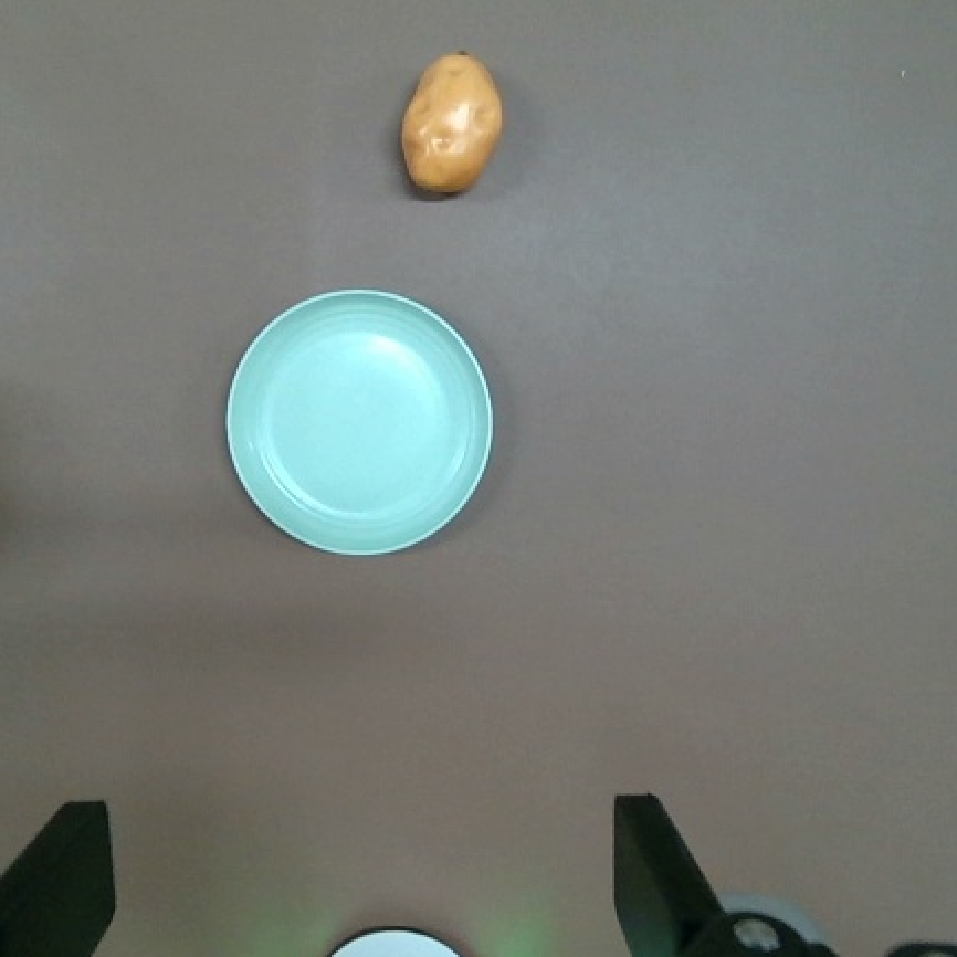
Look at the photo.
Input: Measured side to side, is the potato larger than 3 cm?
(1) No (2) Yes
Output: (2) Yes
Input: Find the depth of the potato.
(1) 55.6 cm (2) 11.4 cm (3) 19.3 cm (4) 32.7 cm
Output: (1) 55.6 cm
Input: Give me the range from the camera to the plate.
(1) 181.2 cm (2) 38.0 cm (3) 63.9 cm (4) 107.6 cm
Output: (3) 63.9 cm
